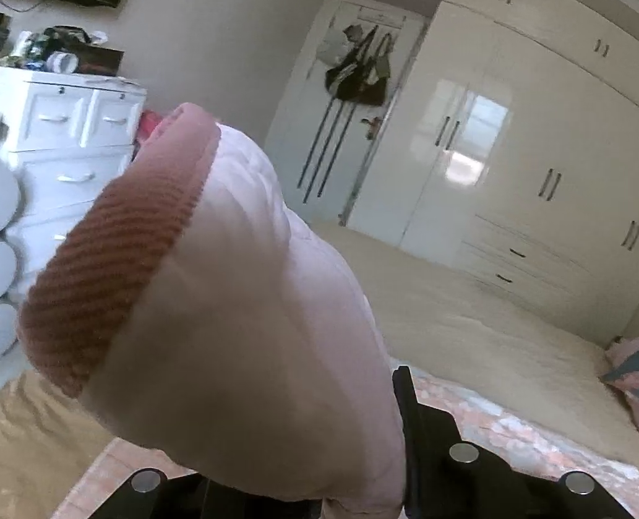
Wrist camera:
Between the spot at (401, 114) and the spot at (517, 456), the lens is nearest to the spot at (517, 456).
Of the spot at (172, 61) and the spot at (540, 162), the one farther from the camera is the spot at (540, 162).
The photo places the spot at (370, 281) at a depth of 4ft.
